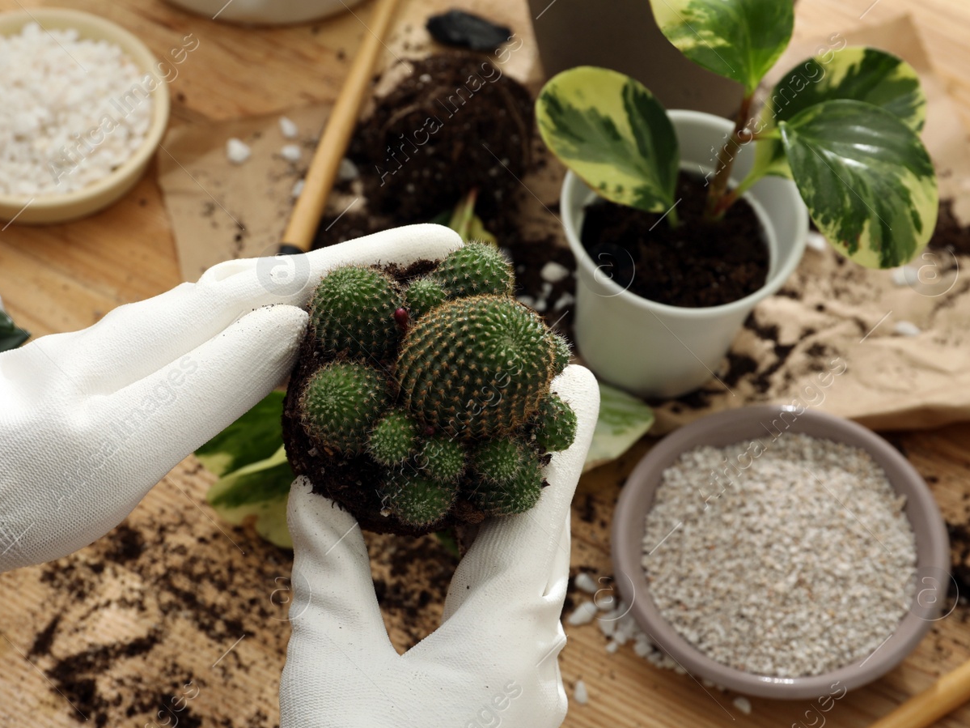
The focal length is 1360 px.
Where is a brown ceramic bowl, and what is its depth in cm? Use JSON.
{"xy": [760, 429], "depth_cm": 58.8}
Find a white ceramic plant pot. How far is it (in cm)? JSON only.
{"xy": [662, 328], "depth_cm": 55.7}
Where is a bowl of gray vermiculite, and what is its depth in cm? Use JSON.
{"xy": [780, 553], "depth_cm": 57.1}
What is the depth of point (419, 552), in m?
0.576
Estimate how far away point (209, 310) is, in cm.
47.6
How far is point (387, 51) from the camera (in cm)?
66.5
